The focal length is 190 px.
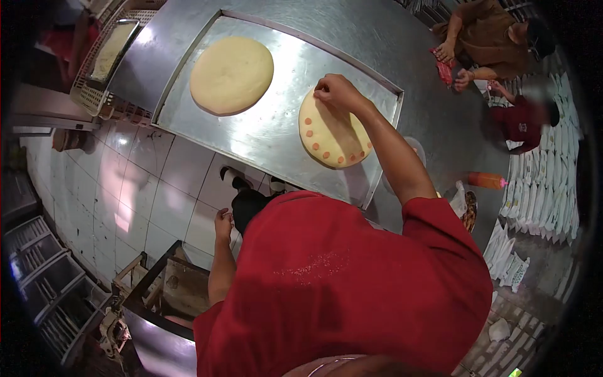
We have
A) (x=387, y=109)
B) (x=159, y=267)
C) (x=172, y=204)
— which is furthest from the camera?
(x=172, y=204)

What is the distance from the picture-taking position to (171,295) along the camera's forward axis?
42.33 inches

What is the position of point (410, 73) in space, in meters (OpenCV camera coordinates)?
(0.446, -0.430, 0.570)

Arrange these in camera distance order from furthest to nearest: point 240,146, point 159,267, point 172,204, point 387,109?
point 172,204
point 159,267
point 387,109
point 240,146

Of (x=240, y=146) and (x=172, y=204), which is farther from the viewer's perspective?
(x=172, y=204)

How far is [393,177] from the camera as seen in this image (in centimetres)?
36.5

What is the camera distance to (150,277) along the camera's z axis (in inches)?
33.39

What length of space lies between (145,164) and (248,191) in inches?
41.64

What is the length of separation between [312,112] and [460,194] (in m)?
0.627

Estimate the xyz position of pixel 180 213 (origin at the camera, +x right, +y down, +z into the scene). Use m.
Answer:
(-0.917, 0.237, 1.325)

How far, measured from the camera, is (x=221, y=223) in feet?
2.068

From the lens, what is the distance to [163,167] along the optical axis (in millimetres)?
1241

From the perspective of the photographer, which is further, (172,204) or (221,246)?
(172,204)

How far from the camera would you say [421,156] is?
0.552 meters

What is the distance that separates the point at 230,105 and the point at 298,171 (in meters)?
0.262

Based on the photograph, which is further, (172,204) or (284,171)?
(172,204)

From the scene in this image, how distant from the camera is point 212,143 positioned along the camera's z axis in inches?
19.19

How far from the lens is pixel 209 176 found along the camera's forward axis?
1298 millimetres

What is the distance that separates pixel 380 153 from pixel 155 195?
1.616 m

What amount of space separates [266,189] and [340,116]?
3.141ft

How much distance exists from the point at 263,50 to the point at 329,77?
8.40 inches

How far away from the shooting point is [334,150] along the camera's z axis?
1.693 feet

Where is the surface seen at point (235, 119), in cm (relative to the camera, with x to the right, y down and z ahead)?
(-16.7, -17.7, 49.6)
